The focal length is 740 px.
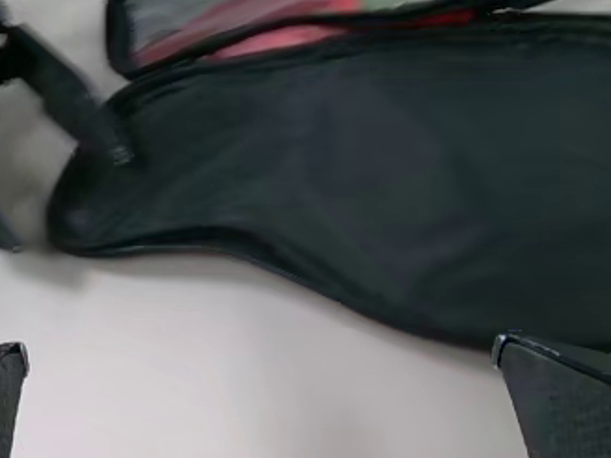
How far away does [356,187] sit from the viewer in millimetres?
282

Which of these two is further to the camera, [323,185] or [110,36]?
[110,36]

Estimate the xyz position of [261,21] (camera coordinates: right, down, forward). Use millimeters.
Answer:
(-22, -97, 356)

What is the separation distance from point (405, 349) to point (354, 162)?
0.078 meters

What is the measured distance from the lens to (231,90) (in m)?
0.324

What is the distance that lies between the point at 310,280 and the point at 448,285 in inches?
1.79

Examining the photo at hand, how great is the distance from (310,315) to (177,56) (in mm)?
154

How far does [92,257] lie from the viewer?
11.79 inches

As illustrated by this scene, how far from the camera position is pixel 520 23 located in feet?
1.050

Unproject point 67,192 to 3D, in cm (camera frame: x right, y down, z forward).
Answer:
(-10.2, -1.6, 30.7)

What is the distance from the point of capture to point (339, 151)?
295 mm

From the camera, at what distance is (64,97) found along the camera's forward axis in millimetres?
296

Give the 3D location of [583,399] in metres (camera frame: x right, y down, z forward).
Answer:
(0.031, 0.020, 0.087)

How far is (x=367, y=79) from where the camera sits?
1.045 feet

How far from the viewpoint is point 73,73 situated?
30.0cm

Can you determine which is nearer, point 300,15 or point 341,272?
point 341,272

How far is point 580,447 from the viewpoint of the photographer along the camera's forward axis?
0.287 feet

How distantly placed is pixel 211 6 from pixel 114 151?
0.127 metres

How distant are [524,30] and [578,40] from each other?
0.021 m

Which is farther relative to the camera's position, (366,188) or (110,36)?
(110,36)

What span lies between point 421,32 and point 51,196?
0.173 meters
